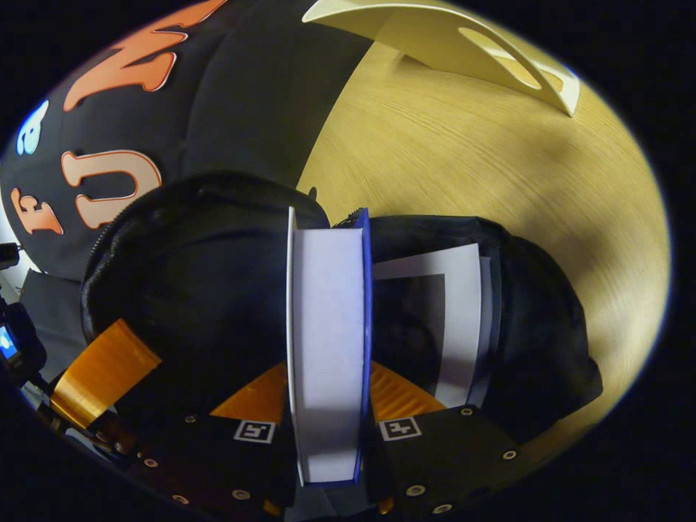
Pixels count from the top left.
pixel (391, 108) depth: 26.5 cm.
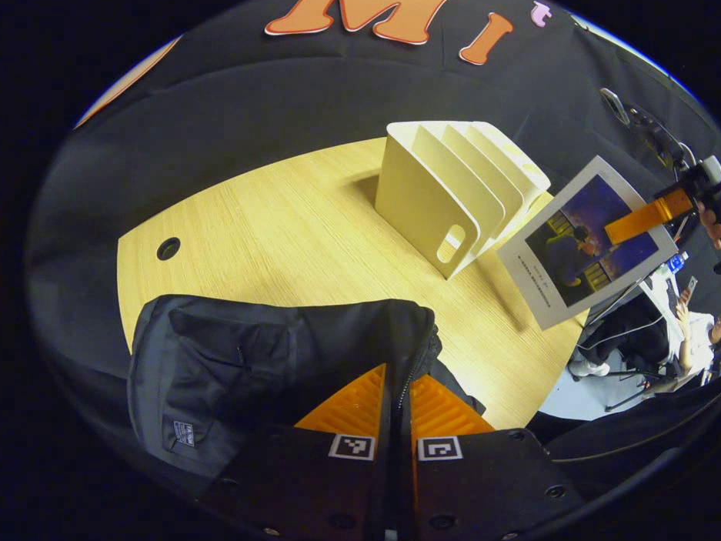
pixel (399, 158) depth: 34.5 cm.
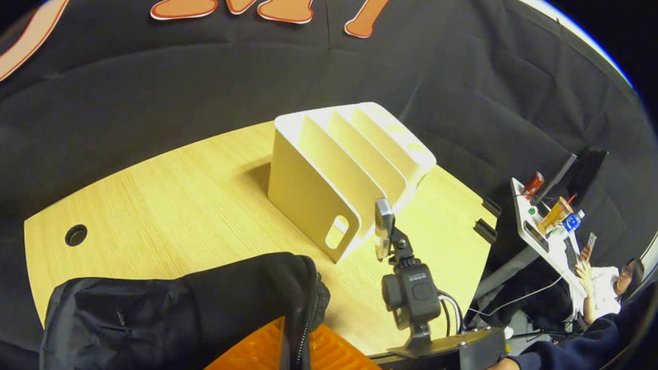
pixel (211, 113) depth: 57.4 cm.
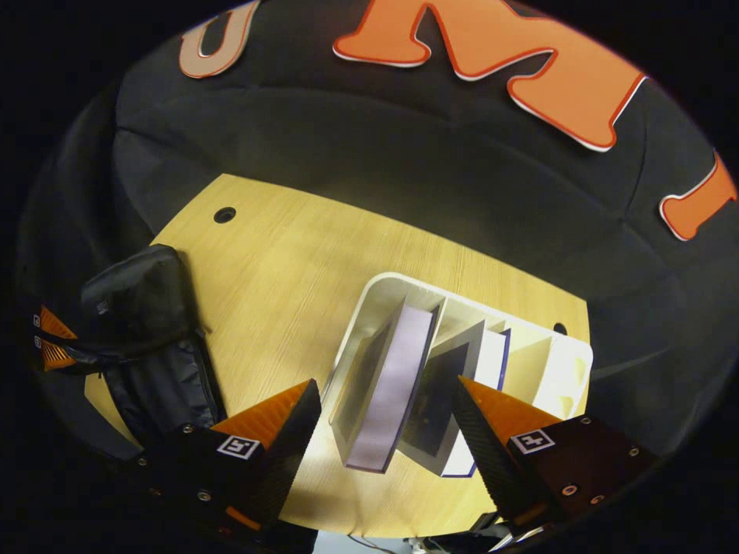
pixel (421, 416) depth: 21.0 cm.
